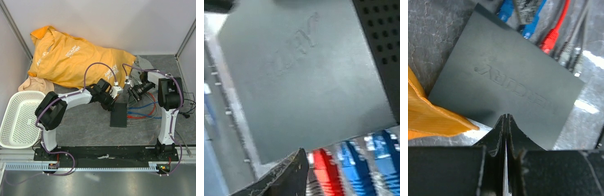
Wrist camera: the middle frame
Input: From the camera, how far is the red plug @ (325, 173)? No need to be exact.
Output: 8 in
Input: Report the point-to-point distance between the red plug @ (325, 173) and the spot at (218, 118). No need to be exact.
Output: 10 in
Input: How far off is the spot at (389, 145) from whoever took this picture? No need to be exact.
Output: 6 in
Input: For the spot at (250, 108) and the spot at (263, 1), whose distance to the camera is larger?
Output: the spot at (250, 108)
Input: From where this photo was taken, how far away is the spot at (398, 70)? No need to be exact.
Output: 5 in
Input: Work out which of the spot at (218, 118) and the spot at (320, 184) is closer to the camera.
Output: the spot at (320, 184)
